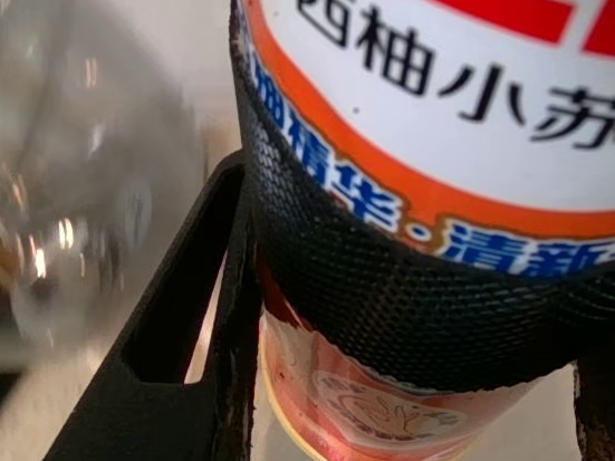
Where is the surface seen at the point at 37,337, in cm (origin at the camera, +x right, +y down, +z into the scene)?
(-12.4, 4.9, 34.2)

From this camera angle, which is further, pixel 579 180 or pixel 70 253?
pixel 70 253

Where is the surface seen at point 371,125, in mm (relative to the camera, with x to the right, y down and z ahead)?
(6, -9, 62)

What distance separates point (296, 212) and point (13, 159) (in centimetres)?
26.5

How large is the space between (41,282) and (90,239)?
28 mm

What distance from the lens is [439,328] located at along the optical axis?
0.082 meters

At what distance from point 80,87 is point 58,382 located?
13.5 cm

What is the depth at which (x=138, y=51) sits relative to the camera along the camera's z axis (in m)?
0.337

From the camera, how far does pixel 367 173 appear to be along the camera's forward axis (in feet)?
0.219

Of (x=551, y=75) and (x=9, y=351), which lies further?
(x=9, y=351)

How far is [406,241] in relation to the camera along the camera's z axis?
0.234 feet

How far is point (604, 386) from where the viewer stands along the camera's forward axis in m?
0.100

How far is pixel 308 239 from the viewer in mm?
83

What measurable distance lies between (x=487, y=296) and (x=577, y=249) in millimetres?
12

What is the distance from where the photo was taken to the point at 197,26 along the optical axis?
13.44 inches

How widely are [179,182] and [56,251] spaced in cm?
7.1

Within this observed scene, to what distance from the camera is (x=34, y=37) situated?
32.1 centimetres

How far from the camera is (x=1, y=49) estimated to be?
329 millimetres

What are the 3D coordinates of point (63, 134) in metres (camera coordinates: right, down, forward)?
(-0.107, -0.043, 0.322)

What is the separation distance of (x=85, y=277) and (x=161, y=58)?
0.109 m
